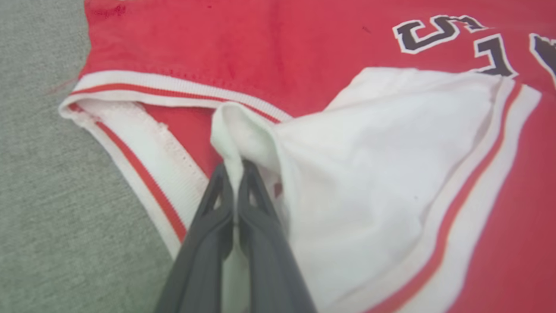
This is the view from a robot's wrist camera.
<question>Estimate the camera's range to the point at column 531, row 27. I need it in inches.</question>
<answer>7.7 in</answer>
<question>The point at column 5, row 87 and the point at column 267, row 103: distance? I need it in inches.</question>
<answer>4.6 in</answer>
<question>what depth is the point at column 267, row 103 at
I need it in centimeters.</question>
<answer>12.5 cm</answer>
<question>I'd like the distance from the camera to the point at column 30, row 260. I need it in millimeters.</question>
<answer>84 mm</answer>
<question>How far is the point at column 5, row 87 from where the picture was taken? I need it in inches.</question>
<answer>4.4 in</answer>
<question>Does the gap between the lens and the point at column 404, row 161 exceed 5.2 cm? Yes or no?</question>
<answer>Yes</answer>
